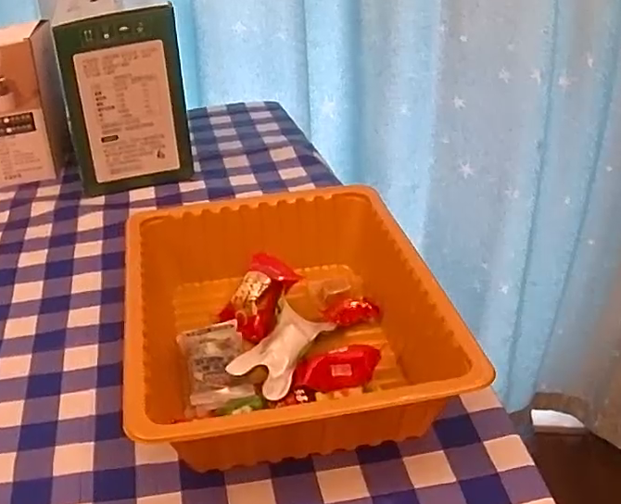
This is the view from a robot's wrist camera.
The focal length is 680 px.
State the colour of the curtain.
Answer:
The curtain is light blue.
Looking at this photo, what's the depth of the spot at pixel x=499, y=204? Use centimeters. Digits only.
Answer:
110
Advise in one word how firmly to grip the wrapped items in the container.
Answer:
Gently
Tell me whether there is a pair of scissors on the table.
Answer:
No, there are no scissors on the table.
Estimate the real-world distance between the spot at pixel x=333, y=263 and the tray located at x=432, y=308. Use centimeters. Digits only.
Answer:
17
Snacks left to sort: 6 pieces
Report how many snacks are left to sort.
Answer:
6 pieces
